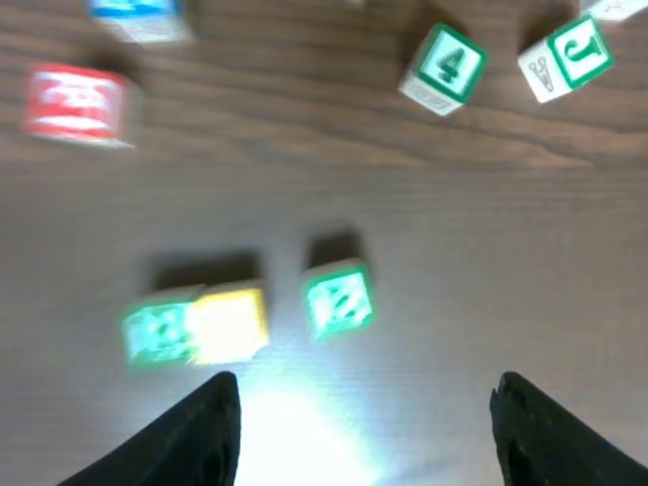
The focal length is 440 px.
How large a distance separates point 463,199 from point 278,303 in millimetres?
121

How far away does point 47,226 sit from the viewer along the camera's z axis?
0.775ft

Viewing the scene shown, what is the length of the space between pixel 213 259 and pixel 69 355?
91 mm

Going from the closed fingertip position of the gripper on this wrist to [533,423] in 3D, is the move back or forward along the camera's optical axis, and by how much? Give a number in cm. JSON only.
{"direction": "back", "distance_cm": 2.4}

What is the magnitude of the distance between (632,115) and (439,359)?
190 millimetres

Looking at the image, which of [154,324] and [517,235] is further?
[517,235]

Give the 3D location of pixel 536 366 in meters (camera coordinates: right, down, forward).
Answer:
(0.132, 0.077, 0.261)

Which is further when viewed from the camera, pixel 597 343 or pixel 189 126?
pixel 597 343

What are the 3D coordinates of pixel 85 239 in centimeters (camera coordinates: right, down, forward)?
(-12.3, -0.2, 23.8)

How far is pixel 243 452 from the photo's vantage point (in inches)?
9.99

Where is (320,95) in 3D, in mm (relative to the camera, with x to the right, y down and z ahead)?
(-1, -80, 238)

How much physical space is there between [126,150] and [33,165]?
4.6 centimetres

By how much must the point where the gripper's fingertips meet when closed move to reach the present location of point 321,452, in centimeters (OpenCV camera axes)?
(-0.8, 8.9, 16.2)

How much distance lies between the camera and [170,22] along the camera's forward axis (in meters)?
0.210

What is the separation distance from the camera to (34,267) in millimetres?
238

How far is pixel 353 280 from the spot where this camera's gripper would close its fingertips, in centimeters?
12.3

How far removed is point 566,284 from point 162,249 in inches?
9.28

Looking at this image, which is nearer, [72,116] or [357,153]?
[72,116]

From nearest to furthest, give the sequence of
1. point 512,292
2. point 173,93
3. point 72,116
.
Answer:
point 72,116, point 173,93, point 512,292

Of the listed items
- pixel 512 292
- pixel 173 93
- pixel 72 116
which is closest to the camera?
pixel 72 116

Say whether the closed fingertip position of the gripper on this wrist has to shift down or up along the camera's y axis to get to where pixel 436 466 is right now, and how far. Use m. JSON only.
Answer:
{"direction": "down", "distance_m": 0.103}

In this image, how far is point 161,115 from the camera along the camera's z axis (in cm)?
23.4

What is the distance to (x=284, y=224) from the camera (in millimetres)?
244

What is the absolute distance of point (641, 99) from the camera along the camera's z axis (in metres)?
0.250

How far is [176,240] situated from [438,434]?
18.9 centimetres

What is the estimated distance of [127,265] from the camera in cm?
24.0

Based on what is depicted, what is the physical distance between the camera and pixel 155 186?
9.36 inches
